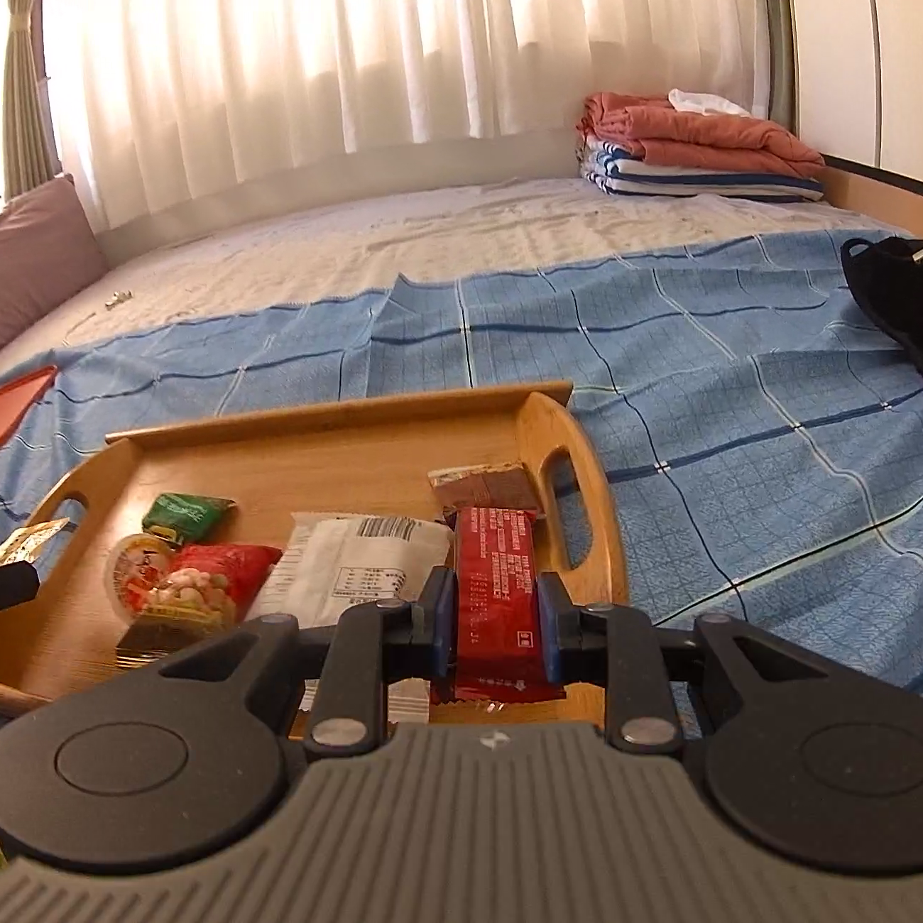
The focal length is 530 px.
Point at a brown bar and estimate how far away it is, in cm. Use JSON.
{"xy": [485, 487], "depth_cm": 28.4}
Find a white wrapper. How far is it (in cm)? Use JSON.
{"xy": [360, 560], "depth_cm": 22.4}
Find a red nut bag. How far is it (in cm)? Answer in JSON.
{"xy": [218, 579], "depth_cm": 21.1}
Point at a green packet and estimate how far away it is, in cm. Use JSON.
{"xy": [187, 512], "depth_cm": 26.6}
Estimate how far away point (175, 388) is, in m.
0.445
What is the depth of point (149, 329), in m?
0.649
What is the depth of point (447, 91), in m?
1.180
